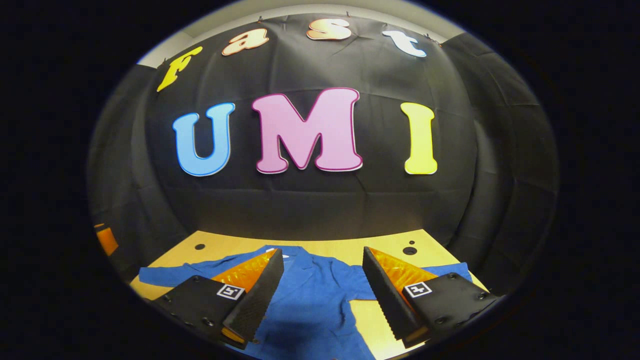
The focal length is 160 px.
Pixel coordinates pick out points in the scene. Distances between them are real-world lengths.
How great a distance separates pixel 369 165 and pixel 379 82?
366 mm

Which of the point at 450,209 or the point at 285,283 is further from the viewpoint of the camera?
the point at 450,209

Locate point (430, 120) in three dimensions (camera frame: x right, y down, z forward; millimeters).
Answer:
(430, -285, 477)

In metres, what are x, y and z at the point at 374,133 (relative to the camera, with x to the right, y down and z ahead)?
(0.178, -0.193, 0.493)

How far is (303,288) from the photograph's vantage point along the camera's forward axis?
31.9 cm

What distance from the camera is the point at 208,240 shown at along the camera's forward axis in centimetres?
56.5

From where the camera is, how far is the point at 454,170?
0.523 m

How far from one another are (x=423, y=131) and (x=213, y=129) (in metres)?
0.809

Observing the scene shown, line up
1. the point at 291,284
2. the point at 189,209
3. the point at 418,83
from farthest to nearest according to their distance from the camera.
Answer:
the point at 189,209, the point at 418,83, the point at 291,284

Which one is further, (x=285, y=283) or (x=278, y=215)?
(x=278, y=215)

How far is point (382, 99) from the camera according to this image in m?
0.464

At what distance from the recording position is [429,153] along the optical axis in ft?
1.657

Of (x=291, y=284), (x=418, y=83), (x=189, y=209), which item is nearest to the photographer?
(x=291, y=284)

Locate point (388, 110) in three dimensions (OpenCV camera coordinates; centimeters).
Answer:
(23.5, -29.0, 47.2)

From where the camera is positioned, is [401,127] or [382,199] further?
[382,199]

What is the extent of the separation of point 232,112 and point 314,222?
58.1 centimetres

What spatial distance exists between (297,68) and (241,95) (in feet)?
0.789

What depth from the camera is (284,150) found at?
1.712 ft

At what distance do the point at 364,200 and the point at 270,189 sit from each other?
346mm

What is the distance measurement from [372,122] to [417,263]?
53.6cm

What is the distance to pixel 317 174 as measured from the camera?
0.544m

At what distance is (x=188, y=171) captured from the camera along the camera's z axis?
0.527 metres

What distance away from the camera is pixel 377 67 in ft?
1.444
